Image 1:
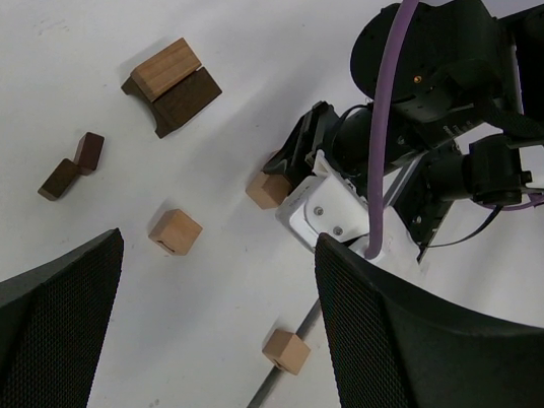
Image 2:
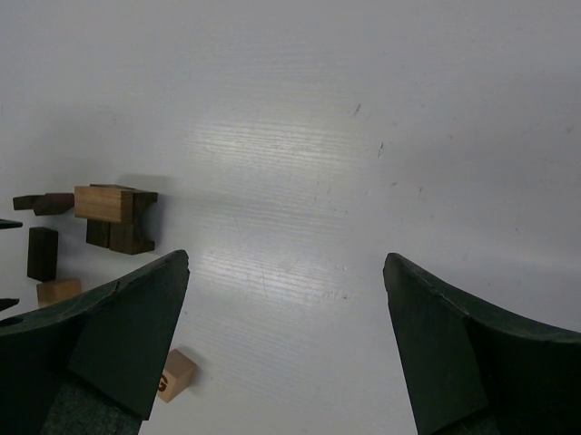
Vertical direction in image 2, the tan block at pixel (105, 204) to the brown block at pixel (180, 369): down.
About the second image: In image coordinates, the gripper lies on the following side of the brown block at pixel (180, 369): right.
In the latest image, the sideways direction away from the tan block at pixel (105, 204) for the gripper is right.
